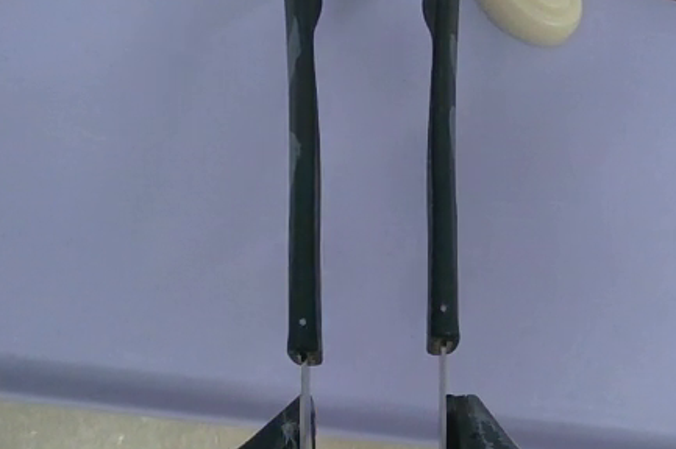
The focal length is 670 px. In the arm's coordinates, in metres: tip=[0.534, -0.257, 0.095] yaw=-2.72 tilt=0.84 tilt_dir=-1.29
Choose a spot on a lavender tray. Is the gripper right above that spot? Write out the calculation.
Lavender tray: at (71, 264)
Where the gripper would land: (370, 373)
Gap right in the picture: about -0.090 m
Gap up in the picture: about 0.034 m
Picture right, in the arm's axes = (cos(yaw), sin(yaw)) = (cos(-2.72), sin(-2.72)) = (-0.912, -0.409)
Picture up, in the arm's axes = (-sin(yaw), cos(yaw)) = (0.409, -0.912)
Move = gap right * picture right + gap up * picture up = -0.090 * (-0.912, -0.409) + 0.034 * (0.409, -0.912) = (0.096, 0.006) m
New position = tip + move = (0.534, -0.257) + (0.096, 0.006) = (0.630, -0.251) m
Distance to move = sqrt(0.096^2 + 0.006^2) = 0.096 m
Lined up (within 0.02 m)? 0.096 >= 0.02, so no
